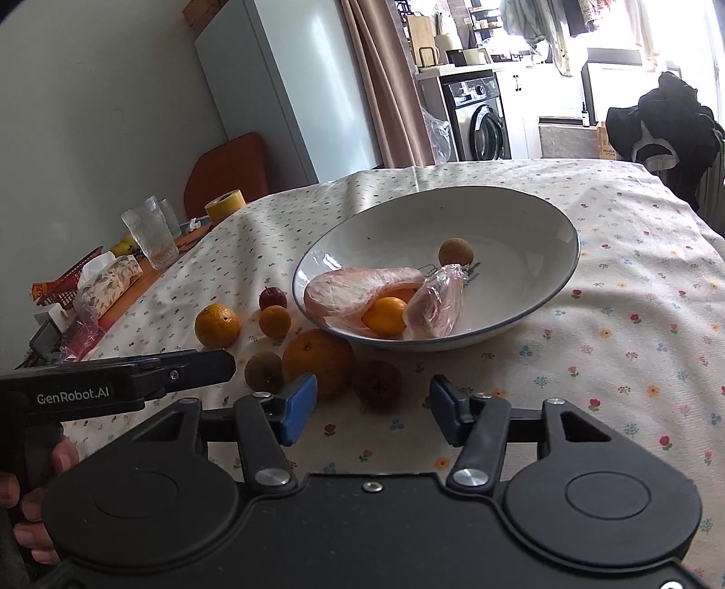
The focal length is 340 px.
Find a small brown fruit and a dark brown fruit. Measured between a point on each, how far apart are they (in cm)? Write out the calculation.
Small brown fruit: pixel (456, 252), depth ≈ 24.2 cm
Dark brown fruit: pixel (377, 385), depth ≈ 17.1 cm
Offset in the image plane ≈ 9.9 cm
Depth offset = 24.2 - 17.1 = 7.1 cm
Straight-line distance = sqrt(offset in the image plane^2 + depth offset^2) = sqrt(9.9^2 + 7.1^2) = 12.2 cm
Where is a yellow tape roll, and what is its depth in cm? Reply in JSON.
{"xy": [225, 206], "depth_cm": 58.8}
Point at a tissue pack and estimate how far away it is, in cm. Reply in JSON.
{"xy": [109, 281], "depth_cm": 46.9}
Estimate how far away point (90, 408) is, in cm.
9.6
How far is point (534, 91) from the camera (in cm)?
205.3
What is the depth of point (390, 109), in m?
1.15
